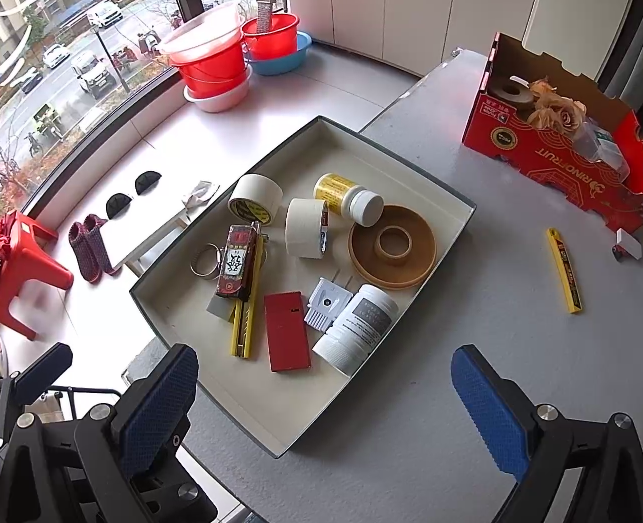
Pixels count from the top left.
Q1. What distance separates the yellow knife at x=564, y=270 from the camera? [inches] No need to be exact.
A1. roughly 10 in

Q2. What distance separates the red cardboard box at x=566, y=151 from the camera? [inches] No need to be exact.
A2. roughly 10 in

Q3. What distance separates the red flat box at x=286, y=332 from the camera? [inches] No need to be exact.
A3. roughly 10 in

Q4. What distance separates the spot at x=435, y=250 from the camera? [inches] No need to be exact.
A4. roughly 11 in

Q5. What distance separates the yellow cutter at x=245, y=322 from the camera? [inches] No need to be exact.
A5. roughly 10 in

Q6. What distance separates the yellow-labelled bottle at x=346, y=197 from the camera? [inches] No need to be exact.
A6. roughly 10 in

